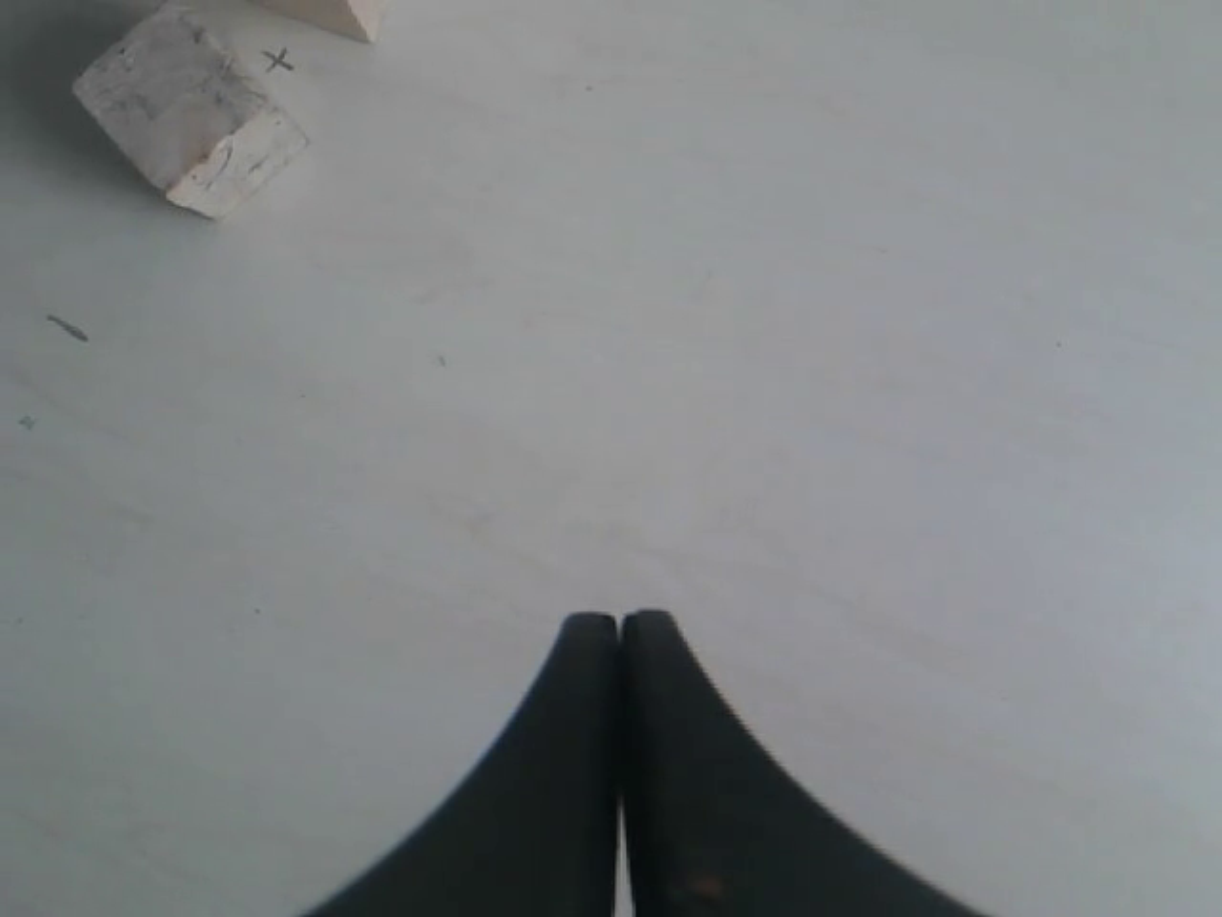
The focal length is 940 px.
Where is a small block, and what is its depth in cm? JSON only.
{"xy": [193, 119], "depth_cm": 25.7}
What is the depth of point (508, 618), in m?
0.305
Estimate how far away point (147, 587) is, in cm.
30.3
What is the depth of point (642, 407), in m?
0.303
